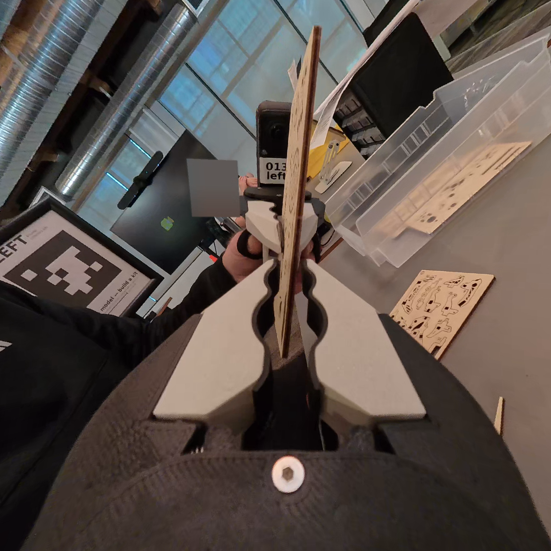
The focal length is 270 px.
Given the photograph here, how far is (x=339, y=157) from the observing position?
1383 mm

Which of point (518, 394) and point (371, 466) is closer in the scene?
point (371, 466)

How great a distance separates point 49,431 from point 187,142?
3.722m

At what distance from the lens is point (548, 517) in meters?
0.131

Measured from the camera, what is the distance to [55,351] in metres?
0.337

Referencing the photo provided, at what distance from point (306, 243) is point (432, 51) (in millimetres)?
593

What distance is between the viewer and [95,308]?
0.675 meters

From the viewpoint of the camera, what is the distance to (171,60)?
392.2cm

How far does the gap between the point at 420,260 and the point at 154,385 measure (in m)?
0.374

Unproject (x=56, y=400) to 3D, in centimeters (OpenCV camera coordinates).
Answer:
(-22.4, 13.0, 29.1)

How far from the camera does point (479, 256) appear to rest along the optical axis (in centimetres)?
28.5

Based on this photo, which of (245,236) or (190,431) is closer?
(190,431)

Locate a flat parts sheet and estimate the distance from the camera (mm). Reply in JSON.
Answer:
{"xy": [440, 307], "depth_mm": 275}

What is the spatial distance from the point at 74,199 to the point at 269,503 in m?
5.532

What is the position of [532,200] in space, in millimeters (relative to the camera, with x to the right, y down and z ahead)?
(283, -81, 281)

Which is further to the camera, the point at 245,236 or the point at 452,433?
the point at 245,236

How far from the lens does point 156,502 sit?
0.149 feet

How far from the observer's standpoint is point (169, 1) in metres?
3.828

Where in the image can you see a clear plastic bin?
(458,161)
